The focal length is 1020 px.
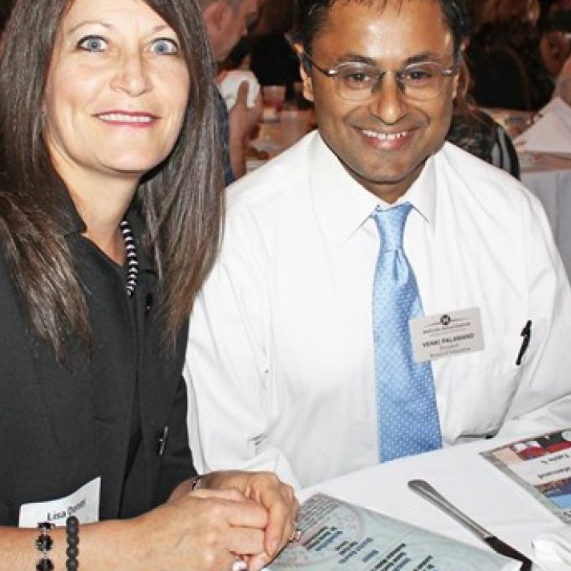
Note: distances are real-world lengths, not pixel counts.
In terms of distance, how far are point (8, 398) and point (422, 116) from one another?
89 centimetres

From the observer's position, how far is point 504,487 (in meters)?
1.49

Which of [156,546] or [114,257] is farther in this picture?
[114,257]

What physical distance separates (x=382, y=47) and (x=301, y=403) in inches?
26.5

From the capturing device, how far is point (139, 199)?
71.2 inches

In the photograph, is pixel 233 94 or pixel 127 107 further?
pixel 233 94

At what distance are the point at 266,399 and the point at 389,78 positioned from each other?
0.64 m

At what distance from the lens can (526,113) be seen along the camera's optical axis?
5.71 meters

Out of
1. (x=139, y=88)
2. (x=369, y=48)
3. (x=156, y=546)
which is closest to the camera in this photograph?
(x=156, y=546)

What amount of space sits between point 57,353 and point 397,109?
0.76 metres

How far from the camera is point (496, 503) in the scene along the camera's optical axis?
4.75ft

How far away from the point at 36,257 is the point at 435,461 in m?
0.66

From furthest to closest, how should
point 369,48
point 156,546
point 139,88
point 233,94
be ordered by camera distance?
point 233,94 > point 369,48 > point 139,88 > point 156,546

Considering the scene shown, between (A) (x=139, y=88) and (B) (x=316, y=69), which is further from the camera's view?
(B) (x=316, y=69)

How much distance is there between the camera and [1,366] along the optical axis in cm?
139

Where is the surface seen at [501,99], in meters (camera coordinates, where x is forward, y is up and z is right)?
(7.35, 1.34, 1.55)

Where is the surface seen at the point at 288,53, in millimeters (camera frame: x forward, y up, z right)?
(6340, 1447, 18)

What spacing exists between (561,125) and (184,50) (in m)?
3.40

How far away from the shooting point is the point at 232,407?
1882 mm

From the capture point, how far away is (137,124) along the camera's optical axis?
1.53 m

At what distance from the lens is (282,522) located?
1330 mm

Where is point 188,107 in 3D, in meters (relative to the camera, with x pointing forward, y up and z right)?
(1.71, 0.30, -0.16)

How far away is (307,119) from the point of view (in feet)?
14.3
